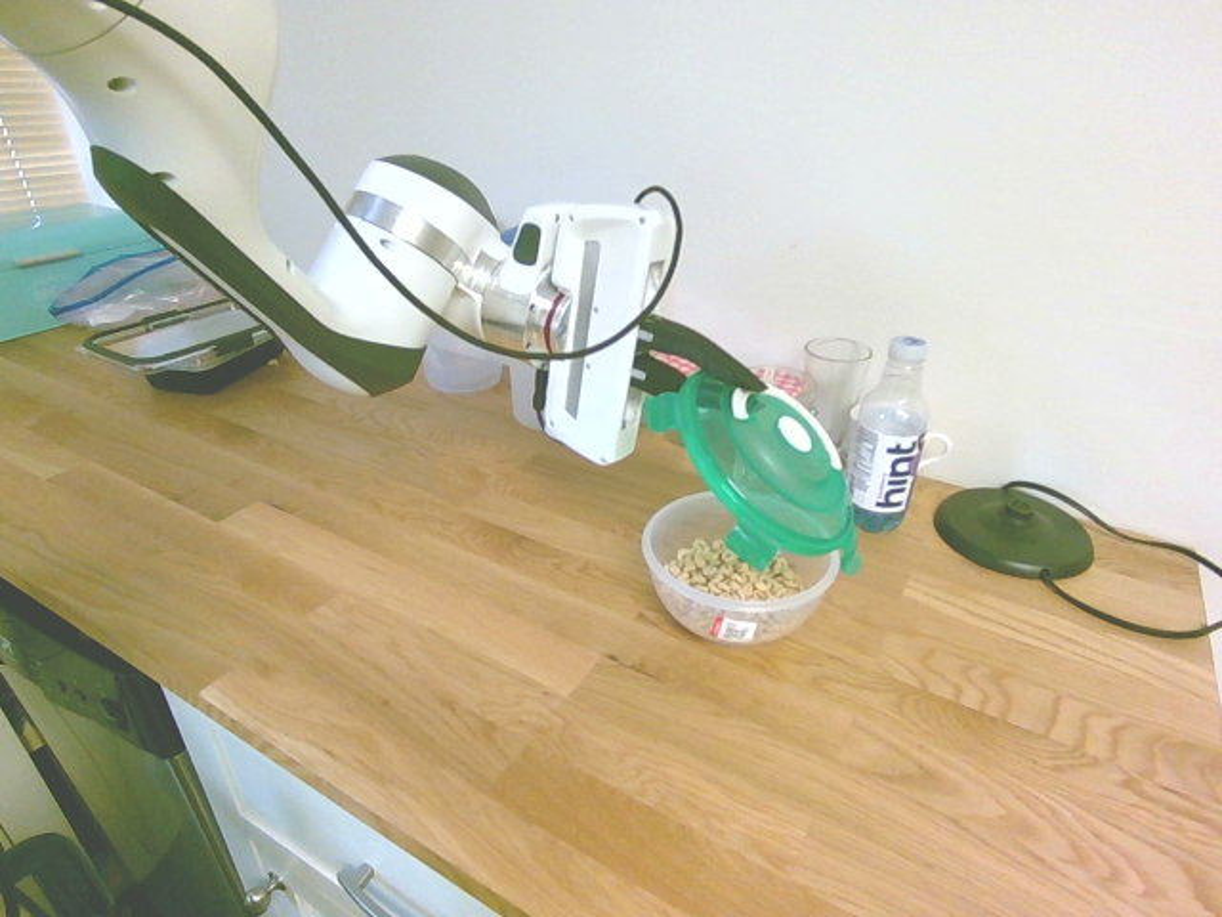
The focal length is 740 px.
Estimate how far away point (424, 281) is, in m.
0.521
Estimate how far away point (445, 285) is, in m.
0.540
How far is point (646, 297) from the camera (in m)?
0.547
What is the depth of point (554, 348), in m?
0.564
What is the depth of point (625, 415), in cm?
59.0
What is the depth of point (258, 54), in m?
0.347
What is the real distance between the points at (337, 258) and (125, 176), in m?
0.161
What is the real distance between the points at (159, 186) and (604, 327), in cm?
28.6
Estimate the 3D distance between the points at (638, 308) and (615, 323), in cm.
2.3
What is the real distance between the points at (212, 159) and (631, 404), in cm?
32.7
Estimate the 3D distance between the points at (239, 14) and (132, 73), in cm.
5.3
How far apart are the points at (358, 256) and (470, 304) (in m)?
0.100
